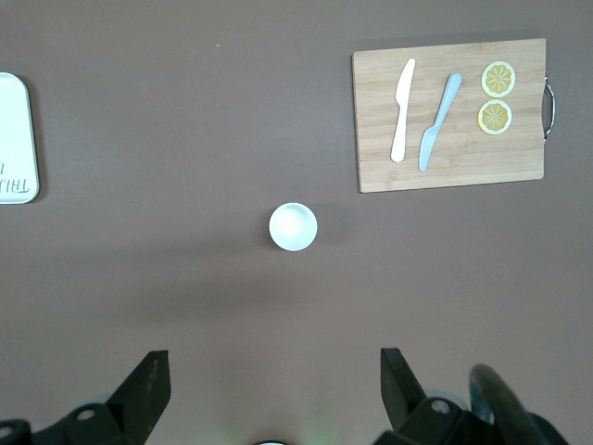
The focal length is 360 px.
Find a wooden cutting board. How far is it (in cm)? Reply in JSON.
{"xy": [468, 157], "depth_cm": 63.2}
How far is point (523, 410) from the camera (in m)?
0.099
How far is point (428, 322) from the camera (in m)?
0.682
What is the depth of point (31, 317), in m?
0.665
